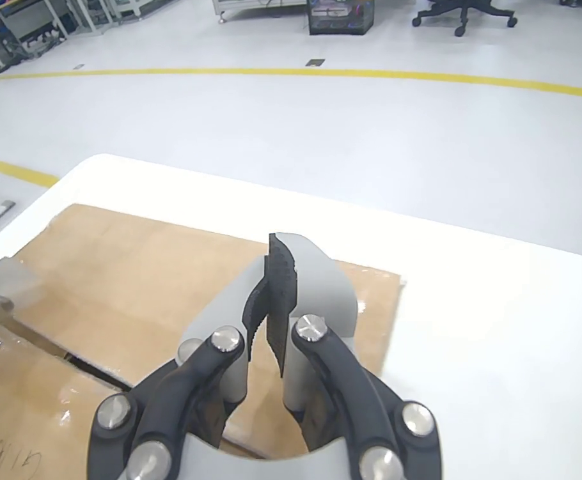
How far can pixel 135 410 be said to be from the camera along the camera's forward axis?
66mm

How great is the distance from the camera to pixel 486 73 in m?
1.811

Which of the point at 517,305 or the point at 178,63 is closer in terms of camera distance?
the point at 517,305

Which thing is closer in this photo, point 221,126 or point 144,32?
point 221,126

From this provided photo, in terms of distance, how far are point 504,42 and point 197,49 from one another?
2446 millimetres

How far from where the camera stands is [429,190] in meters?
1.293

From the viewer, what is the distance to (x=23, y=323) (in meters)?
0.203

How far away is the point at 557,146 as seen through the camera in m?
1.358

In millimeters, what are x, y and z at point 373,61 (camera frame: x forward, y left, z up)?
(2105, -531, 1179)

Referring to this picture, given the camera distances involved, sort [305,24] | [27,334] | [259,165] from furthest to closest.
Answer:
[305,24], [259,165], [27,334]

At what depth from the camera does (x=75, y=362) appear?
0.183 m

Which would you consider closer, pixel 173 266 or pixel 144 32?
pixel 173 266

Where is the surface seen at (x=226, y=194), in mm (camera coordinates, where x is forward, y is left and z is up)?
(516, 115, 73)

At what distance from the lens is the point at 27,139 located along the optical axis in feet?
7.567

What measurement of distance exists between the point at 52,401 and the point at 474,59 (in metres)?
2.481

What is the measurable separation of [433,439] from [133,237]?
24.3 cm

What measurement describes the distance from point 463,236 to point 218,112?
1.930 meters

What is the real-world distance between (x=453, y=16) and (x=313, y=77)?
1.315 metres

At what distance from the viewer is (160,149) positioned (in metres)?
1.833

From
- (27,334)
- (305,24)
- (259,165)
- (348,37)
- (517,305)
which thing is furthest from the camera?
(305,24)

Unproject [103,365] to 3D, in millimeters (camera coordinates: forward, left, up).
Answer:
(170, 113, -75)

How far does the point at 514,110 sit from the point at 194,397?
77.89 inches

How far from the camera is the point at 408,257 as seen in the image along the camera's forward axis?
0.383 metres
